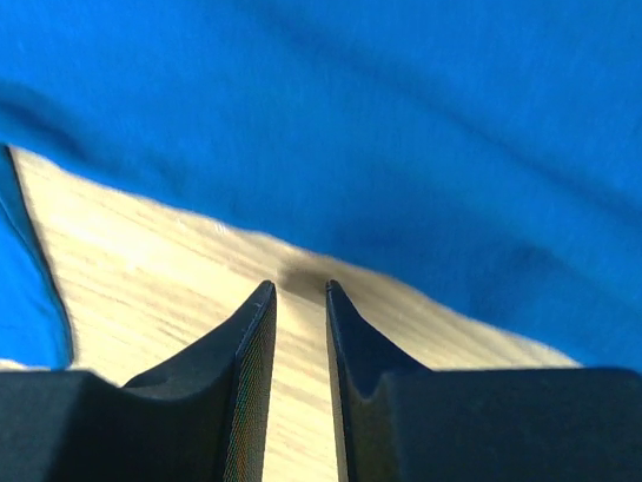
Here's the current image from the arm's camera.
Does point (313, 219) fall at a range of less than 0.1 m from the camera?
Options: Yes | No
No
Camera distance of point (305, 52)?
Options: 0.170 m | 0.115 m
0.115 m
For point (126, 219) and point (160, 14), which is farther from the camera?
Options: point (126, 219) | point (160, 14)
point (126, 219)
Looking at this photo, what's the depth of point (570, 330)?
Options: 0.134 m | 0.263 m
0.134 m
